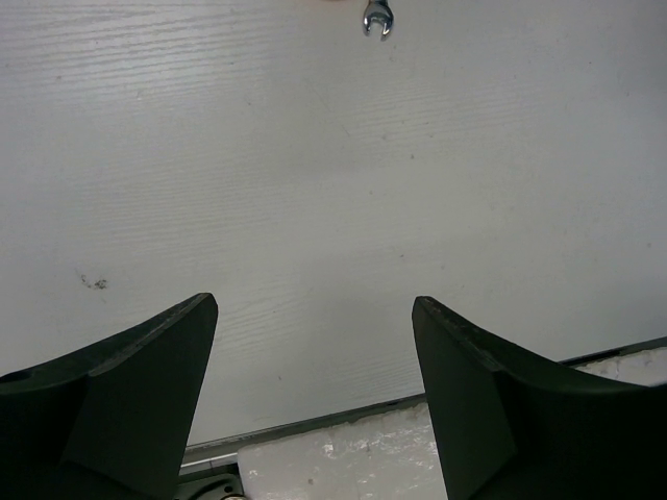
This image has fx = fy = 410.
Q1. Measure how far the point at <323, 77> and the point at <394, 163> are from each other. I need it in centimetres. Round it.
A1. 8

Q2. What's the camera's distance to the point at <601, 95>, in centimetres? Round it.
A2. 31

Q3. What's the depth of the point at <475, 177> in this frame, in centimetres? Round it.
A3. 30

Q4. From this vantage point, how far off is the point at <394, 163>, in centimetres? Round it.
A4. 29

